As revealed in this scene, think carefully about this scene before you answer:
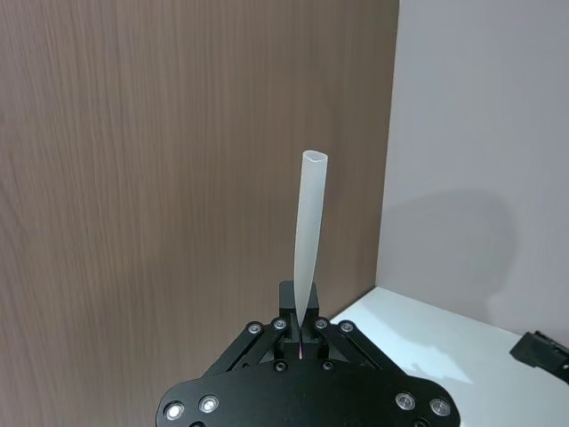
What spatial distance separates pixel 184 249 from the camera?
15.96 inches

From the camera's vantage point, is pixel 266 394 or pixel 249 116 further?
pixel 249 116

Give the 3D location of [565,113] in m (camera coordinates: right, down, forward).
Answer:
(0.445, -0.161, 0.546)

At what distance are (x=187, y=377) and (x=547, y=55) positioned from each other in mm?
710

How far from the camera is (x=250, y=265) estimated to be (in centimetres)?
49.9

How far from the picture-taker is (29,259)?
0.284 metres

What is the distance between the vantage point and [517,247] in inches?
25.25

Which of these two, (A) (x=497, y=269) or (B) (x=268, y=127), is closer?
(B) (x=268, y=127)

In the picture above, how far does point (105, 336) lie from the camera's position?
13.84 inches

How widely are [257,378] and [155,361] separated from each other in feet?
1.153

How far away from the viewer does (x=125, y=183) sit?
33.4 centimetres

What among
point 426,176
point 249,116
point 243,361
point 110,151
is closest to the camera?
point 243,361

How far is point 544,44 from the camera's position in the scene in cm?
53.6

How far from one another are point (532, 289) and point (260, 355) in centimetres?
69.9

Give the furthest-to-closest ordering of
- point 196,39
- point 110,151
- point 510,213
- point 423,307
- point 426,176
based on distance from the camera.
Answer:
point 423,307 → point 426,176 → point 510,213 → point 196,39 → point 110,151

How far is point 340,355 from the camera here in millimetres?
133

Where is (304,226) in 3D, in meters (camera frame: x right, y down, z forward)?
(0.008, 0.004, 0.142)

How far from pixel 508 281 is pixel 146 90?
0.699 m

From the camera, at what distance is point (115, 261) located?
0.343 metres

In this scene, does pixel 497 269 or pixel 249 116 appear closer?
pixel 249 116

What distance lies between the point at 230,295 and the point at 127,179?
0.722 ft

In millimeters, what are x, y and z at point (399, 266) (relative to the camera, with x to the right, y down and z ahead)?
(266, 117, 800)

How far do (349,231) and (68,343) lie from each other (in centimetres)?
51.3
